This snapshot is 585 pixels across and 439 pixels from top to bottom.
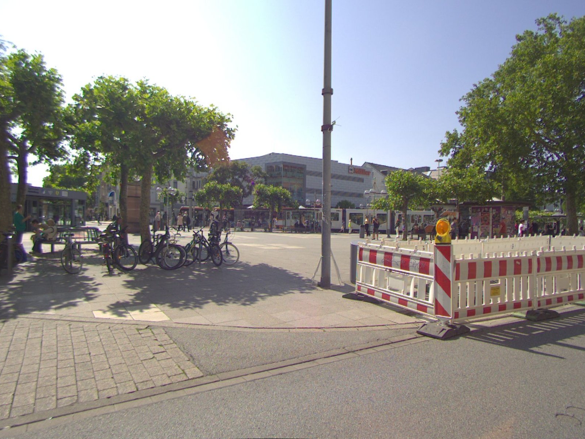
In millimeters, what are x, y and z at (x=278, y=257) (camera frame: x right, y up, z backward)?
(-494, -1275, -12509)

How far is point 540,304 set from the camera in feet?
21.7

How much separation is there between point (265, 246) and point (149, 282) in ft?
28.4

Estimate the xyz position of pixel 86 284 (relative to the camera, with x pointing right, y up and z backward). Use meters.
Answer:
(-4.26, -1.29, -7.24)

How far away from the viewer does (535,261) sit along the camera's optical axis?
22.0 ft

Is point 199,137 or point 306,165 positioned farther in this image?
point 306,165

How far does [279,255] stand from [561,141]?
29494 mm

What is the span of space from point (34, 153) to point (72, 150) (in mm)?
1548

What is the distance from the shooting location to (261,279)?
852cm

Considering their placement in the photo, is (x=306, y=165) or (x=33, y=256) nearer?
(x=33, y=256)

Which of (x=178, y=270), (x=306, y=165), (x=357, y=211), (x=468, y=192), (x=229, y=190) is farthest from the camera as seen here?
(x=306, y=165)

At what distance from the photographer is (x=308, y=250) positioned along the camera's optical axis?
1502 cm

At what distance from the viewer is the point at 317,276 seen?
363 inches

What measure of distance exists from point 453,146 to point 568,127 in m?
9.67

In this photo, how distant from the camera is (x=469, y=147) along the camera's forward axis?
33515mm

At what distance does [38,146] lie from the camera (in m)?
14.9

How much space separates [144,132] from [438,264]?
840 centimetres

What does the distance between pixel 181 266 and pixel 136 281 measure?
226cm

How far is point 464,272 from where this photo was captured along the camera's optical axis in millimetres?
5642

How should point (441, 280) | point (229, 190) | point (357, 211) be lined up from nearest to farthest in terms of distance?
point (441, 280), point (229, 190), point (357, 211)

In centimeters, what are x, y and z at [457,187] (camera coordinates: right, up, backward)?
(989, 181, -2217)

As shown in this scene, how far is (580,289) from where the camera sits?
24.6ft

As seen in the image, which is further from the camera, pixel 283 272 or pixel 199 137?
pixel 199 137
